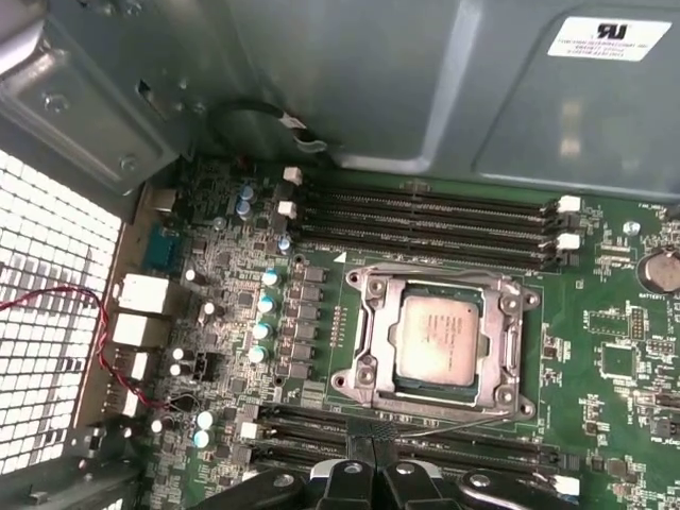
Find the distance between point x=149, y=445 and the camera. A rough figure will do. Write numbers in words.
twenty-two centimetres
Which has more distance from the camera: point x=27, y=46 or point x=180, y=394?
point x=180, y=394
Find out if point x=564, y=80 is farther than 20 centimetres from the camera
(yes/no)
no
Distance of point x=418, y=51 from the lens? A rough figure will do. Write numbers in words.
fifteen centimetres
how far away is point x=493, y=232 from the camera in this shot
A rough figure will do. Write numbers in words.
twenty-three centimetres
